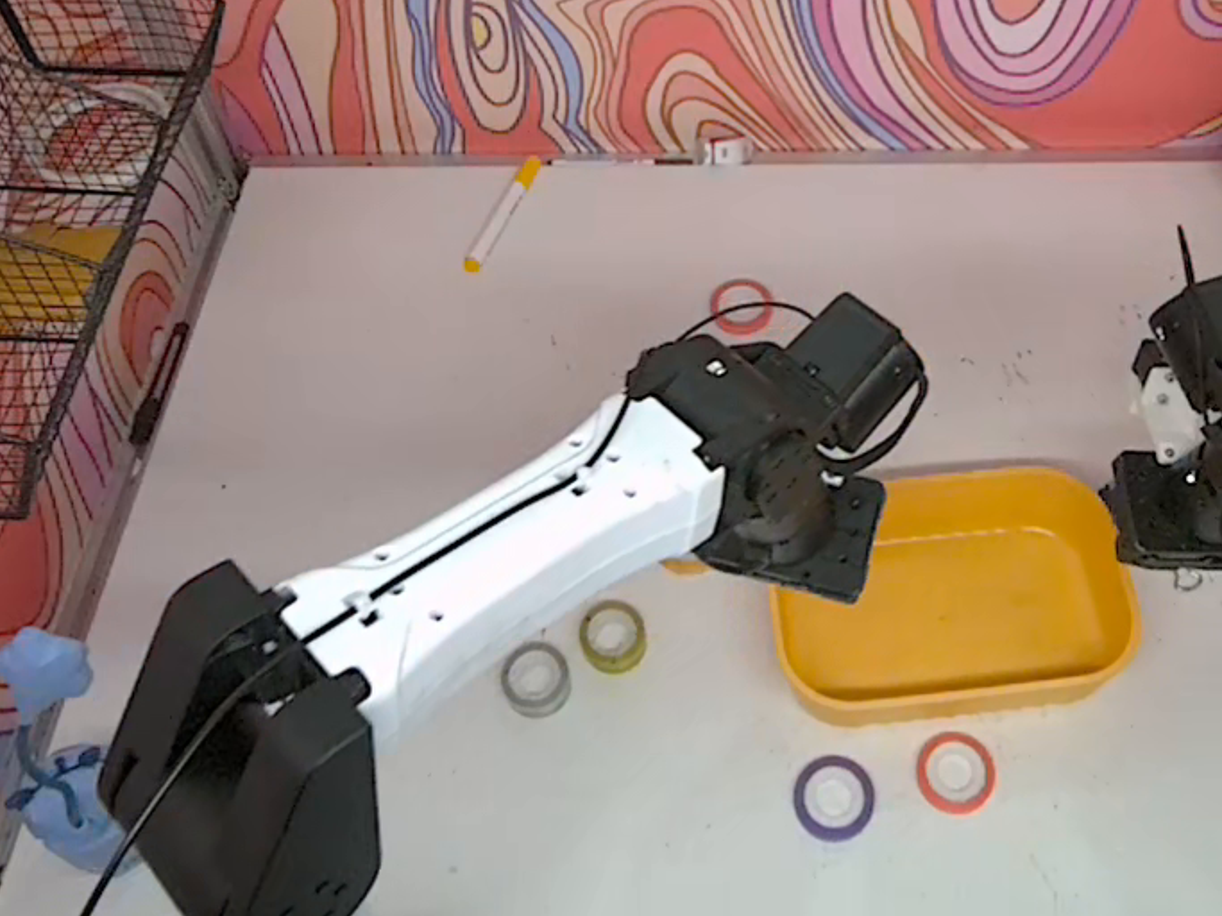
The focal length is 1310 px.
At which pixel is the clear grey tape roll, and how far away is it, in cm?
(534, 675), 90.7 cm
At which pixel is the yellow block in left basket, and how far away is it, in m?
(4, 276), 0.724 m
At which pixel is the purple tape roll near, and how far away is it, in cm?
(832, 798), 85.7 cm
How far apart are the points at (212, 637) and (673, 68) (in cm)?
80.7
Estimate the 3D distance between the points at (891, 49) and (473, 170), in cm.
41.3
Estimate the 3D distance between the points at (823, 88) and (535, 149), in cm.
27.8
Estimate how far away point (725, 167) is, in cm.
121.5
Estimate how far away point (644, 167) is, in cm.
123.5
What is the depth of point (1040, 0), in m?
1.14
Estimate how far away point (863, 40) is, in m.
1.17
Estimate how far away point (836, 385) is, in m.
0.64
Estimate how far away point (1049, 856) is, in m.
0.84
